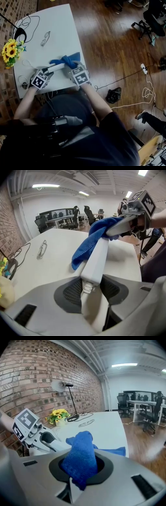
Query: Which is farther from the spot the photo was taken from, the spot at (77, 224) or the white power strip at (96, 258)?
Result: spot at (77, 224)
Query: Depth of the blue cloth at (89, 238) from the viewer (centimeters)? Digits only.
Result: 12.7
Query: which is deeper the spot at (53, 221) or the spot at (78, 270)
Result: spot at (53, 221)
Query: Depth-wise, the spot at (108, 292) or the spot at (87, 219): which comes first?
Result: spot at (108, 292)
